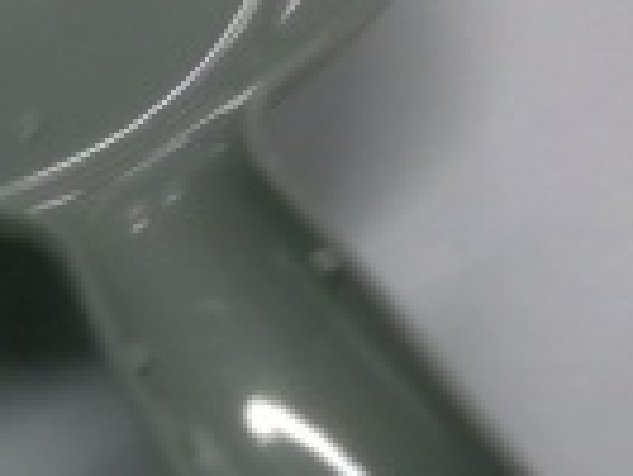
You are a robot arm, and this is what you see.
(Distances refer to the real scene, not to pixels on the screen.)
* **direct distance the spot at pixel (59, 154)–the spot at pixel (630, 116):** 0.092 meters
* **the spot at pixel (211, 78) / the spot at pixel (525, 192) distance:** 0.052 meters
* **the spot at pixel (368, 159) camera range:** 0.162 meters
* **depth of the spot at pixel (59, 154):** 0.151 meters
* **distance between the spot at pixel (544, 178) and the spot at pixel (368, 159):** 0.028 meters
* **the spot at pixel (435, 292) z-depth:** 0.151 meters
